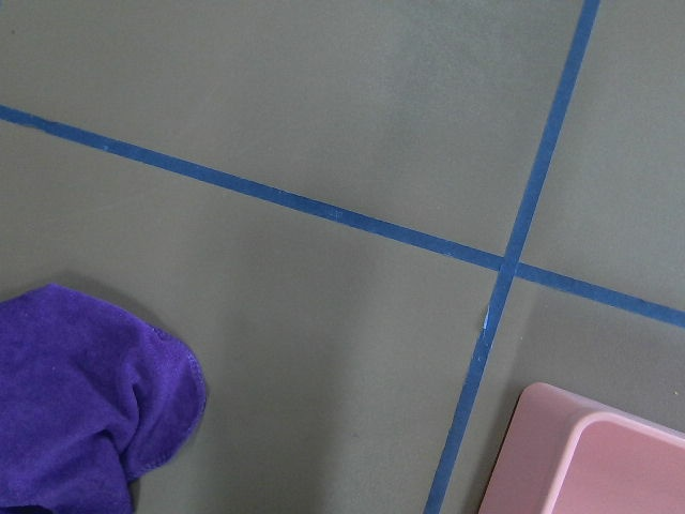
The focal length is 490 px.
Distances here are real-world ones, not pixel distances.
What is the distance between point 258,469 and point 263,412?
3.9 centimetres

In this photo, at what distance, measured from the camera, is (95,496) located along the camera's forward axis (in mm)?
319

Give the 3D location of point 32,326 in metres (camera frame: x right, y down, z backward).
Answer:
(-0.208, 0.047, -0.329)

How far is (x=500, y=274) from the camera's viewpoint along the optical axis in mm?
328

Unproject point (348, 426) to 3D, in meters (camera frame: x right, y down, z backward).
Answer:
(0.003, 0.115, -0.333)

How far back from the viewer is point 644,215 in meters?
0.323

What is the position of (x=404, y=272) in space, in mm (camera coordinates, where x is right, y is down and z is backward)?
(40, 11, -331)

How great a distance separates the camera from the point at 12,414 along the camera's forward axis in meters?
0.305

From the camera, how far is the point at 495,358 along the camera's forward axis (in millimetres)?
328

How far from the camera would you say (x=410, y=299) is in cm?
33.1

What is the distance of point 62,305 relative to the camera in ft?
1.086

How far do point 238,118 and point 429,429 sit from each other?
247 millimetres

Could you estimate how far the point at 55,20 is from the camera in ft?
1.140

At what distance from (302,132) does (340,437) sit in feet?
0.682

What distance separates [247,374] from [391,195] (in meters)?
0.156

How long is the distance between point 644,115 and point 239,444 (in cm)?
34.9

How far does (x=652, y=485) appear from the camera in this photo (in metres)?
0.315

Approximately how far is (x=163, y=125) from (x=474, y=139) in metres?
0.213
